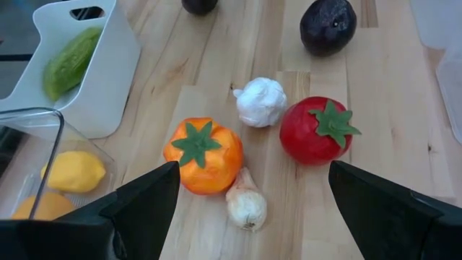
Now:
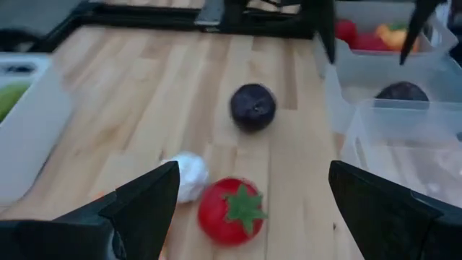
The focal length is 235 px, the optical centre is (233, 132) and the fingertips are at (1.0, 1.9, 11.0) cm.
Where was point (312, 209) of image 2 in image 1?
[402, 130]
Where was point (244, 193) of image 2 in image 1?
[333, 109]
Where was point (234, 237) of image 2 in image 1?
[325, 153]
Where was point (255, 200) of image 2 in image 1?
[345, 116]
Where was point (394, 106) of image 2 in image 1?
out of view
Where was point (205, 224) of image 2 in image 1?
[289, 144]
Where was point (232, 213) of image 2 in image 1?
[321, 130]
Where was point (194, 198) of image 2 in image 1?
[272, 123]
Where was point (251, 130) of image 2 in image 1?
[325, 53]
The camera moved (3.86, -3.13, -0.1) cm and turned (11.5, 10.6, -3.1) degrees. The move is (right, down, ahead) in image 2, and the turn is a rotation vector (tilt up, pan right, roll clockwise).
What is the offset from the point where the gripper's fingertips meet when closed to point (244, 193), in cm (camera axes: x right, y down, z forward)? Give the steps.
Same point in image 1: (333, 109)
Lens distortion: small
Corrected for the turn = (333, 109) rotated by (-11.5, -10.6, 3.1) degrees = (285, 160)
Parallax in x = 285 − 244 = 41 px
Pixels from centre = 285 − 233 = 52 px
Depth = (focal length × move right − pixels from centre × move ahead) ÷ parallax = (235 × 3.86 − 52 × (-0.1)) ÷ 41 = (907.1 − (-5.2)) ÷ 41 = 912.3 ÷ 41 = 22.3 cm
Right of the camera = (x − centre x) × depth ÷ focal length = (244 − 233) × 22.3 ÷ 235 = 1.0 cm
Down from the camera = (y − centre y) × depth ÷ focal length = (193 − 132) × 22.3 ÷ 235 = 5.8 cm
Offset = (right, down, depth) − fingertips = (1.0, 5.8, 22.3) − (1.0, 1.9, 11.0) = (0.0, 3.9, 11.3) cm
Would the fingertips close on that exact spot? no
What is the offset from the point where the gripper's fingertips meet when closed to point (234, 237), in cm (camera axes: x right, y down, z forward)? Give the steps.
Same point in image 1: (325, 153)
Lens distortion: small
Corrected for the turn = (325, 153) rotated by (-11.5, -10.6, 3.1) degrees = (278, 204)
Parallax in x = 278 − 234 = 44 px
Pixels from centre = 278 − 233 = 45 px
Depth = (focal length × move right − pixels from centre × move ahead) ÷ parallax = (235 × 3.86 − 45 × (-0.1)) ÷ 44 = (907.1 − (-4.5)) ÷ 44 = 911.6 ÷ 44 = 20.7 cm
Right of the camera ≈ 0.1 cm
Down from the camera ≈ 9.4 cm
Offset = (right, down, depth) − fingertips = (0.1, 9.4, 20.7) − (1.0, 1.9, 11.0) = (-0.9, 7.5, 9.7) cm
Would the fingertips close on that exact spot? no
